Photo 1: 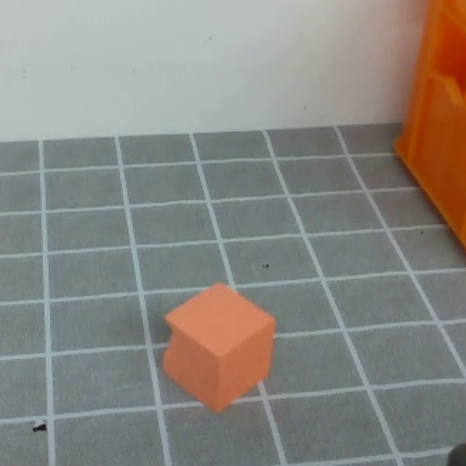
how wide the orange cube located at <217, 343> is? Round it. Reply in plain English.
Around 5 centimetres, I'd say.
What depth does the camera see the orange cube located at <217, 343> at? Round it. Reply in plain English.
That's 37 centimetres.
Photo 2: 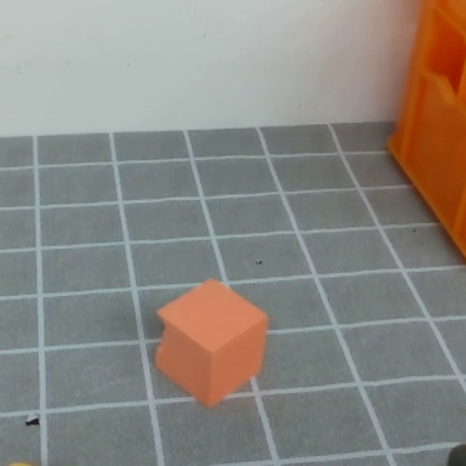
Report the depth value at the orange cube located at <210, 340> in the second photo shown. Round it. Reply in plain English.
Looks like 37 centimetres.
